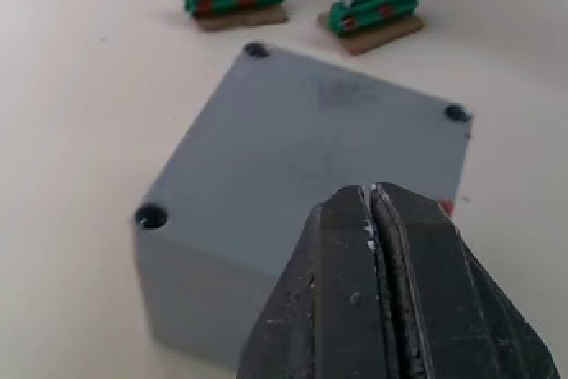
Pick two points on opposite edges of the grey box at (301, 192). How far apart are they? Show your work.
Physical span ≈ 9.7 cm
Edge pixels: (193, 353), (377, 81)
Span in the image = √((377 - 193)² + (353 - 81)²) = 328 px
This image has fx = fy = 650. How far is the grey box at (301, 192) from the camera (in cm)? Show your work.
Distance = focal length · physical span / span in the image = 650 · 9.7 / 328 = 19.2 cm
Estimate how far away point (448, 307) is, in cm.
6.5
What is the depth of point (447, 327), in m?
0.063
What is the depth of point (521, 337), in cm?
6.6
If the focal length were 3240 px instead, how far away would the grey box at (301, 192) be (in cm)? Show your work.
Distance = focal length · physical span / span in the image = 3240 · 9.7 / 328 = 95.8 cm
